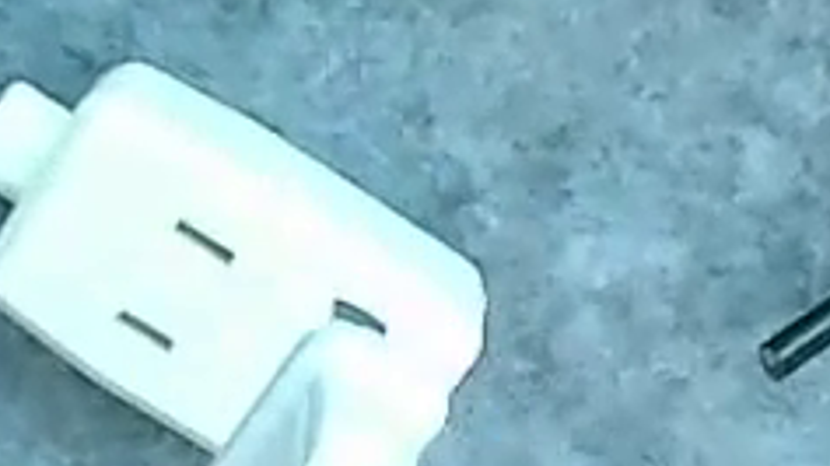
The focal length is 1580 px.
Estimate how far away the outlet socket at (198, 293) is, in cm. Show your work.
Actual size ≈ 3.3 cm
Endpoints: (127, 404), (292, 148)
Size in pixels = √((292 − 127)² + (404 − 148)²) = 305 px
Distance from the camera = focal length × actual size ÷ size in pixels = 1580 × 3.3 ÷ 305 = 17.1 cm
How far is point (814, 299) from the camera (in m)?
0.18
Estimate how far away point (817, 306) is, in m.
0.18
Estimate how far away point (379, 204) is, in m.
0.18
